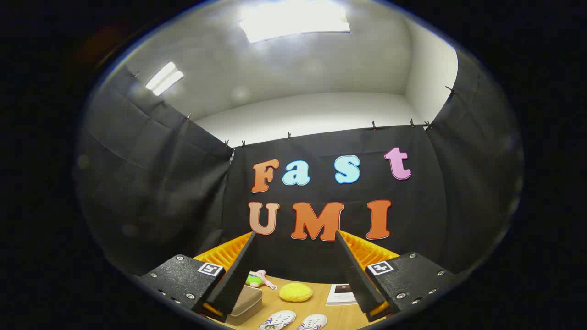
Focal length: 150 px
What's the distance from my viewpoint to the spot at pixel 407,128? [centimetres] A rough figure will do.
113 centimetres

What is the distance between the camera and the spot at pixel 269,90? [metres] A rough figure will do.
2.44 metres

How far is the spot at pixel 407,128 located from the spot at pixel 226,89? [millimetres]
3031 millimetres

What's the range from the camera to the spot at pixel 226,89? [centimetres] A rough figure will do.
227 centimetres

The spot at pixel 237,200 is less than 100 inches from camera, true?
yes

